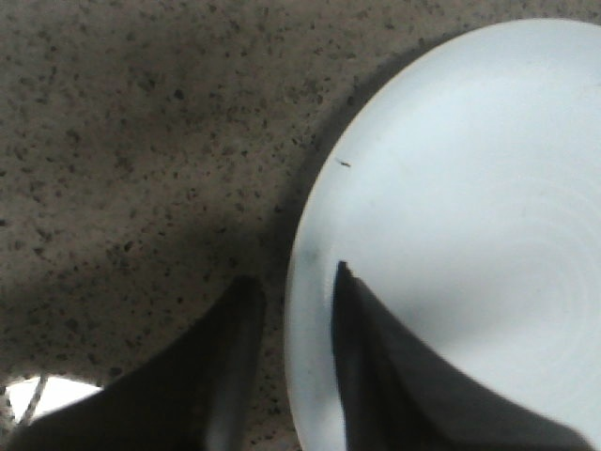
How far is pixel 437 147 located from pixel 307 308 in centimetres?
6.5

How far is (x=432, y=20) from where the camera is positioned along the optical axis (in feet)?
0.500

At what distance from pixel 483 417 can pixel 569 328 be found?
116 mm

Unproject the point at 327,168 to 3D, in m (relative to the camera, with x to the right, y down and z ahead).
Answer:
(0.007, -0.010, 0.126)

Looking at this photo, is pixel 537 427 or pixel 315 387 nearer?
pixel 537 427

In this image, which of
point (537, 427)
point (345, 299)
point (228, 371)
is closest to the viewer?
point (537, 427)

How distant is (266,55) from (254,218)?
0.050m

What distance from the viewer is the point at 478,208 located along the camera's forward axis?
0.499ft

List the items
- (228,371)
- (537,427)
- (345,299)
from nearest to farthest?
(537,427) → (228,371) → (345,299)

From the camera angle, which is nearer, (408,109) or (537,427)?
(537,427)

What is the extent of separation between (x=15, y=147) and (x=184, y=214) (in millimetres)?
47

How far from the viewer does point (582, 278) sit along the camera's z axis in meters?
0.161

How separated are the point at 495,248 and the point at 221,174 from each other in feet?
0.305

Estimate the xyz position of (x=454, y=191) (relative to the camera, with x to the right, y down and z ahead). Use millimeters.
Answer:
(50, -4, 150)

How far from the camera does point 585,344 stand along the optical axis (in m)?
0.159

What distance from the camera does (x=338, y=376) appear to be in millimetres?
127

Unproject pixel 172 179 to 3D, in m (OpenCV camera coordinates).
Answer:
(-0.037, -0.007, 0.134)

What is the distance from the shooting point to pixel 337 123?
14.5 cm

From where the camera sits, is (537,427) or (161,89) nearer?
(537,427)

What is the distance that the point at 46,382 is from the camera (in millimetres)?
124

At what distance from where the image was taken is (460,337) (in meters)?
0.150

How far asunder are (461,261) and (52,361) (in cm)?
12.4

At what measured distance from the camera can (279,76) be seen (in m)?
0.142
